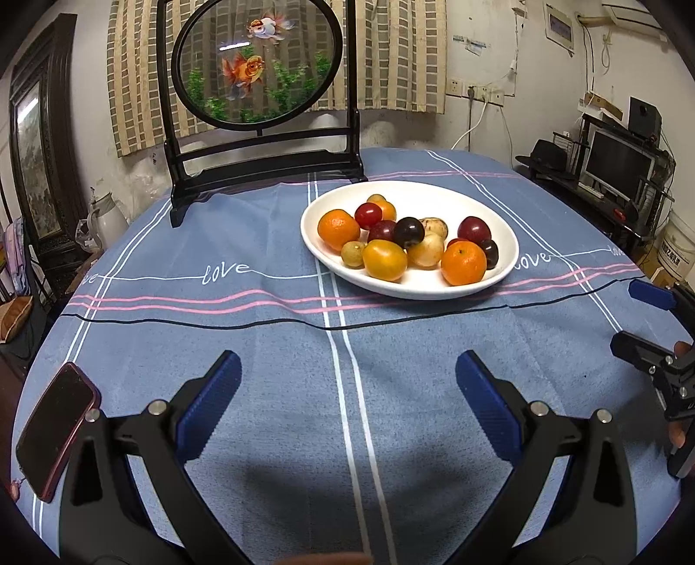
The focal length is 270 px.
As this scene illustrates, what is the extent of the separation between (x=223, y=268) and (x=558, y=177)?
4.273 ft

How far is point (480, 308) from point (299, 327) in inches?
6.44

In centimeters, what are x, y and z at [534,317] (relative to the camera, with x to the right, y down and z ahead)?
(18.1, 4.1, 21.0)

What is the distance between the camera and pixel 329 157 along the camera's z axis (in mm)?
462

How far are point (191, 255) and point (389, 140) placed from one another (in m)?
1.02

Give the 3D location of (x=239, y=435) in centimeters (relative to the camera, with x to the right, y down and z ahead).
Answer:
(-7.1, 10.6, 14.3)

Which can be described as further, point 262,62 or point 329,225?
point 262,62

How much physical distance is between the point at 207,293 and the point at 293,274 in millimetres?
95

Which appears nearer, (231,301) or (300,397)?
(300,397)

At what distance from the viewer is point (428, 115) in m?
0.99

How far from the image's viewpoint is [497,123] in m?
1.02

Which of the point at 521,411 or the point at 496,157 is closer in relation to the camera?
the point at 521,411

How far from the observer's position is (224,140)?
941mm

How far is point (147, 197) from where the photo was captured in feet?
3.25

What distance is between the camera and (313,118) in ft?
3.15

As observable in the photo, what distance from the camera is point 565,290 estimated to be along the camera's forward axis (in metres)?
0.23

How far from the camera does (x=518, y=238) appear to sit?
12.39 inches

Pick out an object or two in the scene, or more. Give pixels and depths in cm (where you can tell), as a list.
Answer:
- computer monitor (617, 167)
- round goldfish screen (256, 65): 32.8 cm
